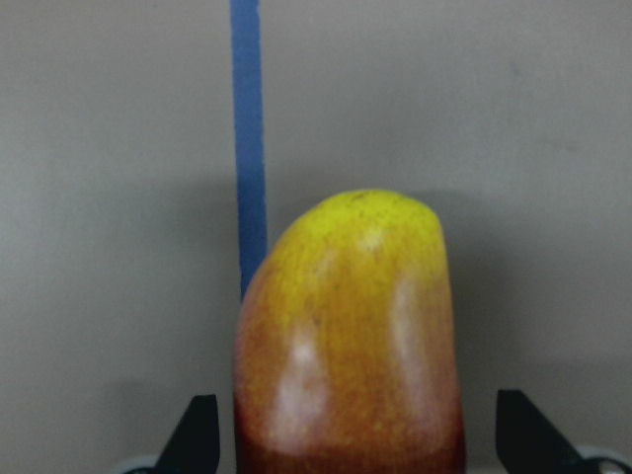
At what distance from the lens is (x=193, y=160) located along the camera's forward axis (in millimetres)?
156

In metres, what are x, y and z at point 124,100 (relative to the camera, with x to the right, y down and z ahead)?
(-0.066, -0.047, 0.155)

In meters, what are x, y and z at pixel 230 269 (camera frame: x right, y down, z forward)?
(-0.030, 0.010, 0.158)

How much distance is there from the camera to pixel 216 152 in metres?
0.156

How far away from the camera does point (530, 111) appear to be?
153mm

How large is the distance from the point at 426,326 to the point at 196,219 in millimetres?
87

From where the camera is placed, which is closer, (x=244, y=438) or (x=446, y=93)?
(x=244, y=438)

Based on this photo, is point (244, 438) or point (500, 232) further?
point (500, 232)

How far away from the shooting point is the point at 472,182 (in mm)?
155

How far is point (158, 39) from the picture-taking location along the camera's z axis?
0.154m

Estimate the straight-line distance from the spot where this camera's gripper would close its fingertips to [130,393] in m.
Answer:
0.079

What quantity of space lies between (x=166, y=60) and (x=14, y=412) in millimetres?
135

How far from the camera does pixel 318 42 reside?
153 mm

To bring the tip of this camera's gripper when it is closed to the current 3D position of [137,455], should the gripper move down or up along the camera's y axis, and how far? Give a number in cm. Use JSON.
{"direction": "down", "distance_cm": 2.0}

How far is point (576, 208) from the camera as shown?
155mm

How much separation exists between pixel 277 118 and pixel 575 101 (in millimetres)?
99

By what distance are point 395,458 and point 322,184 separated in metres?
0.088

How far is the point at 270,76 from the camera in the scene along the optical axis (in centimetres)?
15.4

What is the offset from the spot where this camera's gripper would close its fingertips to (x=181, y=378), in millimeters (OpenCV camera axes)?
(-61, -8, 1)

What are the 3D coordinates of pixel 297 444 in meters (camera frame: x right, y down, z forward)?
(-0.005, 0.047, 0.105)

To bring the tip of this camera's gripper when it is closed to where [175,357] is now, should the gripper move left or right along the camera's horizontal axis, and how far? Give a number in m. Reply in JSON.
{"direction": "left", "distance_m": 0.063}

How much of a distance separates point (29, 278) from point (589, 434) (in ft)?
0.667

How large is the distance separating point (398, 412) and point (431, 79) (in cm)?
10.6

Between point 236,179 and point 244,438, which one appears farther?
point 236,179

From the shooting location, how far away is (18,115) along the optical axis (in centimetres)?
15.6
